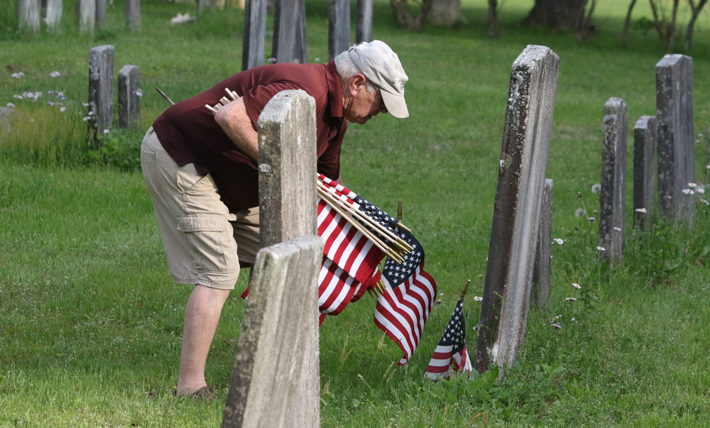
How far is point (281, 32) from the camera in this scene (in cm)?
2162

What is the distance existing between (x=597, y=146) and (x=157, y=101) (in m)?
6.47

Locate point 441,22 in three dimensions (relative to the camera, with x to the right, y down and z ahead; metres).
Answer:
(2.97, -6.55, 51.50)

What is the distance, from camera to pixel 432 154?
805 inches

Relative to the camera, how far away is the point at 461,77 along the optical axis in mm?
31750

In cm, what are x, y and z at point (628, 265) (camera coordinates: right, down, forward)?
(210, 39, 1156)

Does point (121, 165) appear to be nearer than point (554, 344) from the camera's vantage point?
No

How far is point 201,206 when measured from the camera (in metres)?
7.11

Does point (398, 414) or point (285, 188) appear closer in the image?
point (285, 188)

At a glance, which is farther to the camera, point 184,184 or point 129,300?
point 129,300

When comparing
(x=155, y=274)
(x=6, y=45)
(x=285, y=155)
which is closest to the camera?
(x=285, y=155)

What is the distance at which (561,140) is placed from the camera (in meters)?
22.7

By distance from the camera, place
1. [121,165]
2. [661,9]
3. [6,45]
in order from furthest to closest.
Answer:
[661,9] > [6,45] > [121,165]

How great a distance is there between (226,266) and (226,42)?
2909 centimetres

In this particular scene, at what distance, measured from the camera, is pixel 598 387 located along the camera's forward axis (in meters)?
7.54

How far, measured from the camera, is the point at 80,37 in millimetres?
31172

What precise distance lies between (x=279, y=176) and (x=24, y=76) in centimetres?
1912

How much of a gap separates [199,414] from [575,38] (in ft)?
132

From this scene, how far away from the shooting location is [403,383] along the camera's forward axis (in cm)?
753

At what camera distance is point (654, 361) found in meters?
8.41

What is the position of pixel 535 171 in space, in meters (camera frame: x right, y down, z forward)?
(0.91, -0.22, 7.63)

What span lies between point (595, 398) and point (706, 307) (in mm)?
3154

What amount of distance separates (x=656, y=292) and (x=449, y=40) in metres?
32.6
